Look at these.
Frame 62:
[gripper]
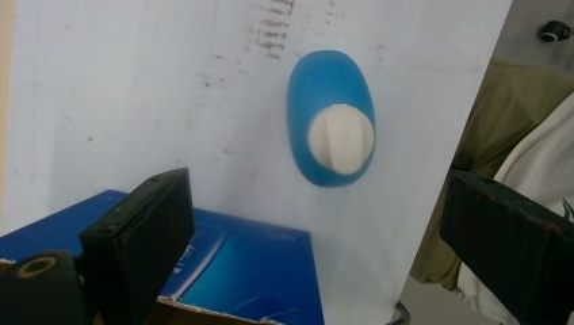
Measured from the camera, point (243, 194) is 35.0 cm away.
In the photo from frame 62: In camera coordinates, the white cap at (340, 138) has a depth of 14.1 cm.
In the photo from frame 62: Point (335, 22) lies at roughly 31.6 cm from the camera.
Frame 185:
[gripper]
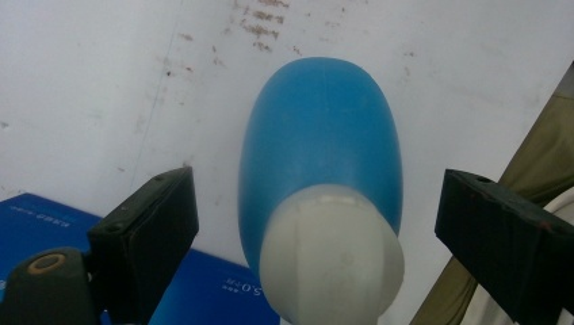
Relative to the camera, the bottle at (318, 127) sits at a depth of 8.3 cm.
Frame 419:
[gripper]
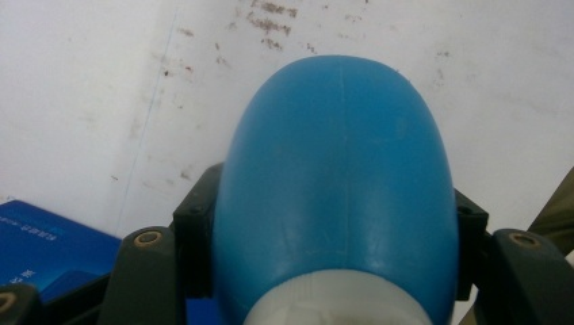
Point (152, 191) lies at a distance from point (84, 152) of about 6.0 cm.
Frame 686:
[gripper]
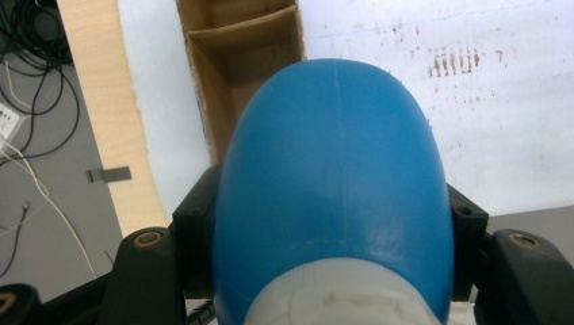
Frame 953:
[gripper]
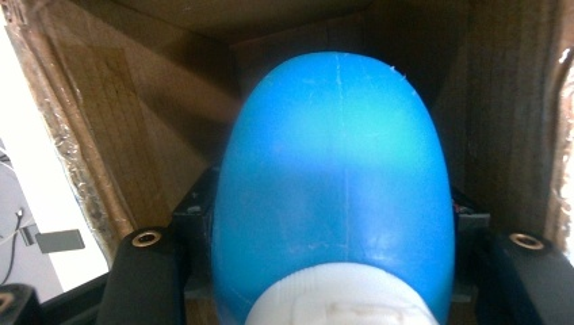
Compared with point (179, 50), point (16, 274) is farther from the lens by 19.0 cm.
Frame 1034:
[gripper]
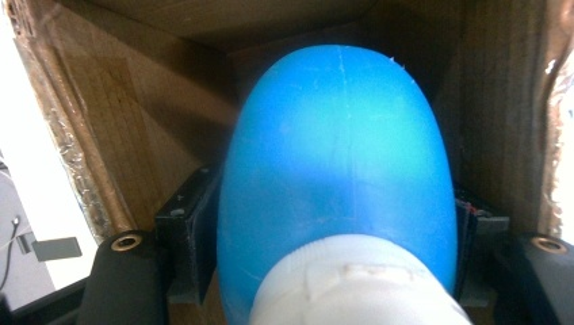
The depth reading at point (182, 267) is 6.9 cm.
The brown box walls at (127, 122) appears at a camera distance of 8.6 cm.
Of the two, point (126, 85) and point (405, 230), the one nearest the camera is point (405, 230).
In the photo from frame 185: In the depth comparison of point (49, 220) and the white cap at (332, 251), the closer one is the white cap at (332, 251).
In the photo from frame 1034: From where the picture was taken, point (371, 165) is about 6.7 cm away.
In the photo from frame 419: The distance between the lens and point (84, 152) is 23.0 cm.
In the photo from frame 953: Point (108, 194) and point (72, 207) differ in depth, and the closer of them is point (108, 194).
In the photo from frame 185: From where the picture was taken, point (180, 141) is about 25.0 cm away.
